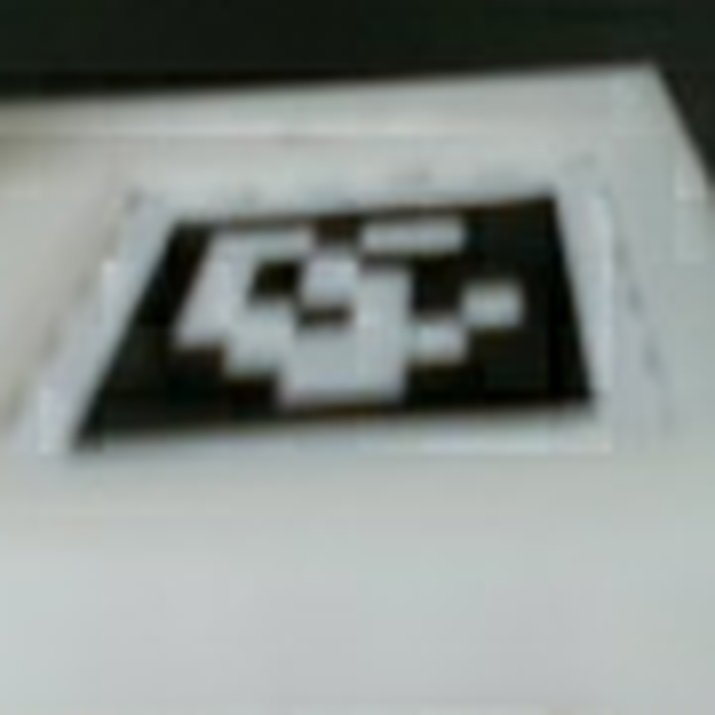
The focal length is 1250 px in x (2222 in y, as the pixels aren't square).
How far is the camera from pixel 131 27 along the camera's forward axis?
0.449ft

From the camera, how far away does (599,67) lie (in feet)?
0.438

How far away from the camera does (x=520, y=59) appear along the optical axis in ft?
0.440

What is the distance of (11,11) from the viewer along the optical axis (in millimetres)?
138

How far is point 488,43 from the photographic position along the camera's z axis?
13.4cm

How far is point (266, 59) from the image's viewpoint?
0.447 feet

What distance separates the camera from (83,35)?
5.41 inches
